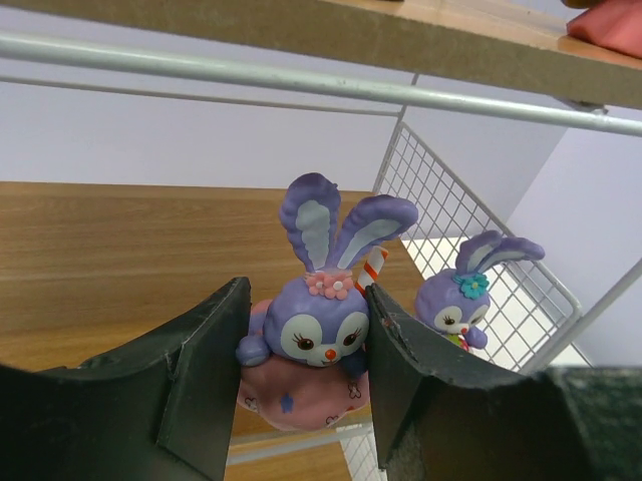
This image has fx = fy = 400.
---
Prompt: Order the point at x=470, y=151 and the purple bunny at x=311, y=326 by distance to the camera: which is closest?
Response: the purple bunny at x=311, y=326

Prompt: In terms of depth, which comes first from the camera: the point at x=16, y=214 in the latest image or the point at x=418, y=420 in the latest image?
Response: the point at x=418, y=420 in the latest image

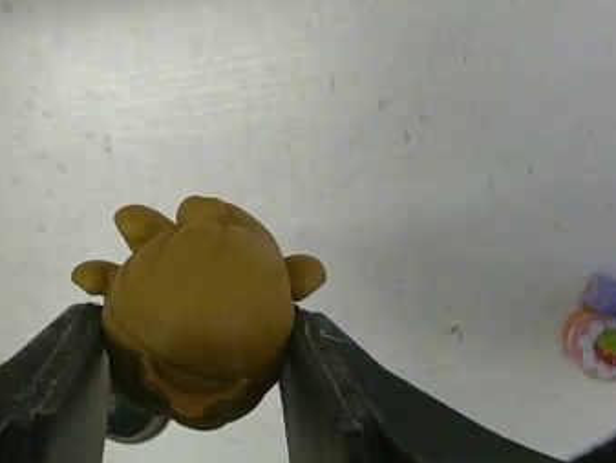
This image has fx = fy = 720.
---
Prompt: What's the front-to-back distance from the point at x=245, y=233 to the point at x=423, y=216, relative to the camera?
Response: about 171 mm

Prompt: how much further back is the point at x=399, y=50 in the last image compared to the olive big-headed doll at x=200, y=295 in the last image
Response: about 180 mm

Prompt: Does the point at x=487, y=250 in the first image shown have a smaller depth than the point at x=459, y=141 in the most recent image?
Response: yes

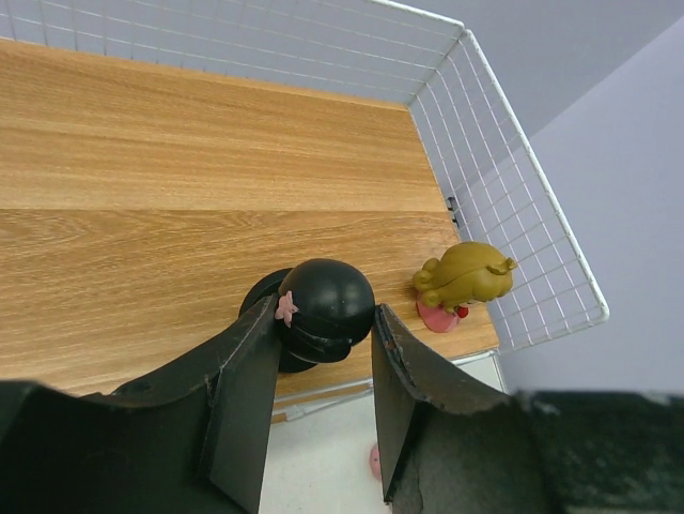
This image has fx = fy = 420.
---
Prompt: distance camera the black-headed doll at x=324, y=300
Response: about 131 mm

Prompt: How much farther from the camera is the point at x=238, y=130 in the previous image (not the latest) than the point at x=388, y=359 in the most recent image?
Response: 224 mm

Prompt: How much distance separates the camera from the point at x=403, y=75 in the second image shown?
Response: about 312 mm

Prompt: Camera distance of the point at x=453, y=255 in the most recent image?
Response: about 214 mm

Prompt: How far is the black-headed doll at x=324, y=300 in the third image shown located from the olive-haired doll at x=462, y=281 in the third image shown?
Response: about 99 mm

